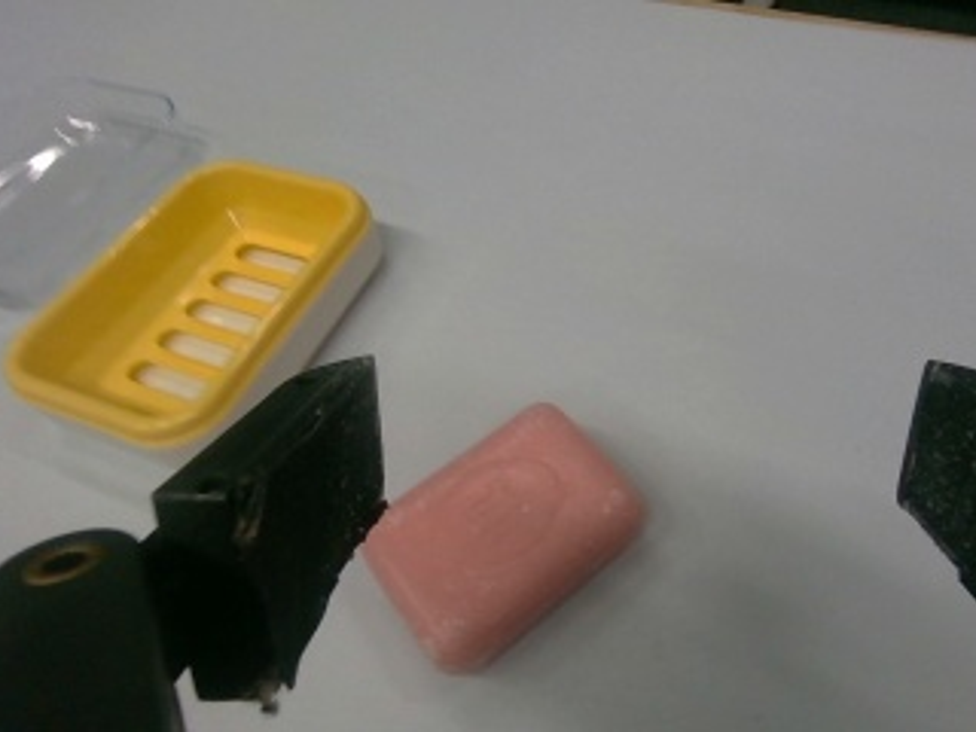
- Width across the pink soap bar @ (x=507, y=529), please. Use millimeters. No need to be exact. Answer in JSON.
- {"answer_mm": 74}
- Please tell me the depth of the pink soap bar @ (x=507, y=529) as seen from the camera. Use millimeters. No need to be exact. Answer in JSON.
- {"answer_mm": 195}
